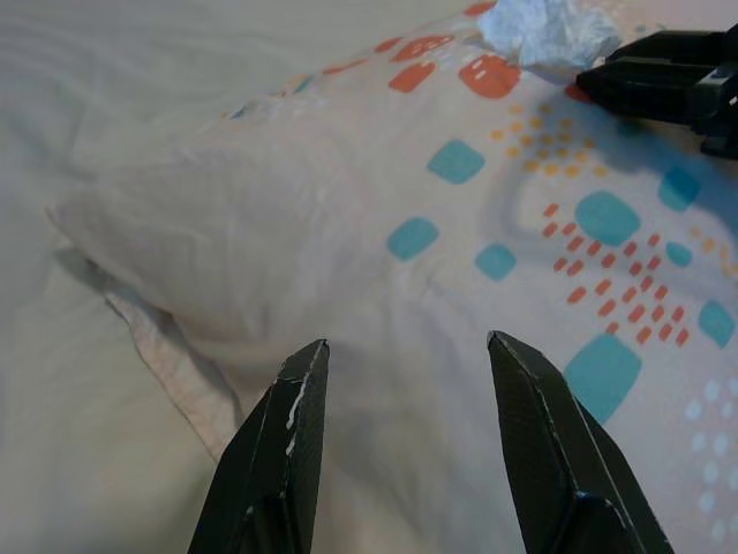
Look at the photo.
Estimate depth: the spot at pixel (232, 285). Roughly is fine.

Depth: 23cm.

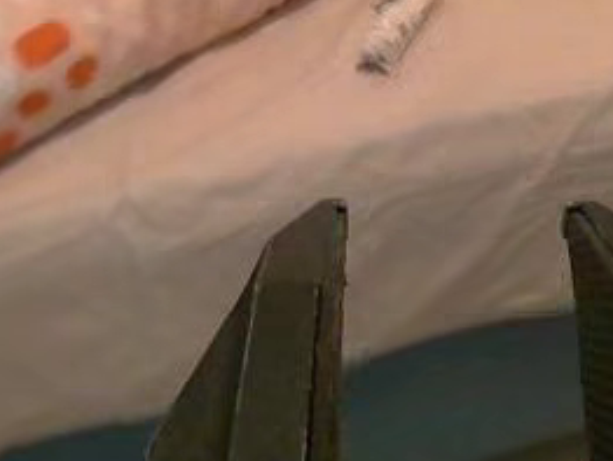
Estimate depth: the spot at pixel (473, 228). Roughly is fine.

Depth: 67cm.

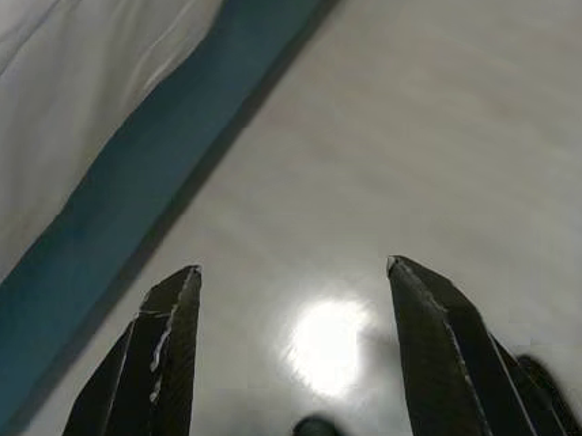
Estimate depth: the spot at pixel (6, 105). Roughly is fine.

Depth: 35cm.

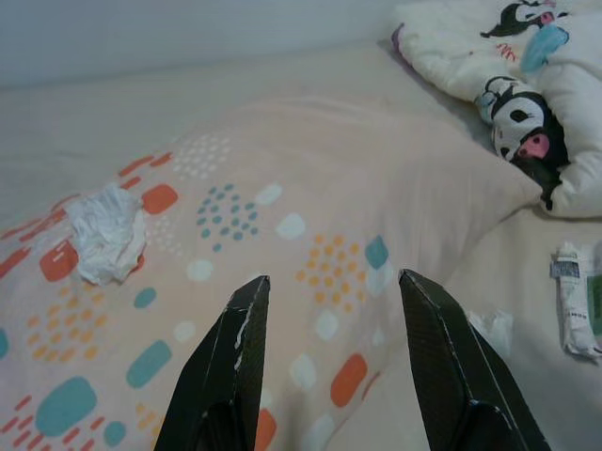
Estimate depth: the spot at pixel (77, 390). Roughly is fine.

Depth: 22cm.

